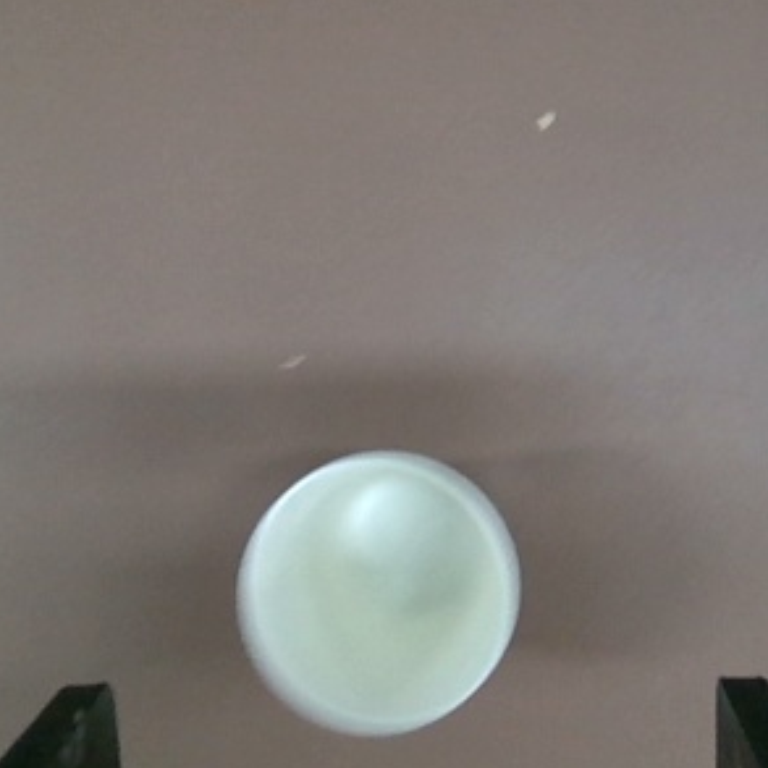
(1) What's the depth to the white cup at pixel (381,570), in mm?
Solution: 361 millimetres
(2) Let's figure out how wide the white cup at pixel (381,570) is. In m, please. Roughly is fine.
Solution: 0.08 metres
